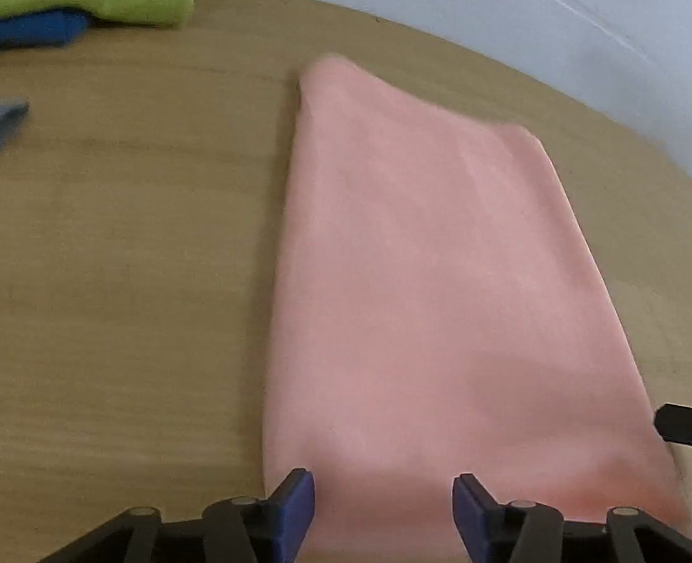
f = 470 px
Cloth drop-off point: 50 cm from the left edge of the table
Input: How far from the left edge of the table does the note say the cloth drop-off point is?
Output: The note puts the cloth drop-off point 50 cm from the left edge of the table.
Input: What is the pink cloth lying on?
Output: A wooden surface
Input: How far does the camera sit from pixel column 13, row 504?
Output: 12.2 cm.
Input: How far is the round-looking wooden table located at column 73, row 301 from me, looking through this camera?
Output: 18.0 cm.
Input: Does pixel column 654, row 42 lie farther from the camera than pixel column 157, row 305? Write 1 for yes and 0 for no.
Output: 1
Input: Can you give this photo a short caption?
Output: Pink cloth before a robot gripper
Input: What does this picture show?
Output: A pink cloth lies on a wooden surface in front of two dark gripper fingers, with parts of green, blue and grey items at the upper left.
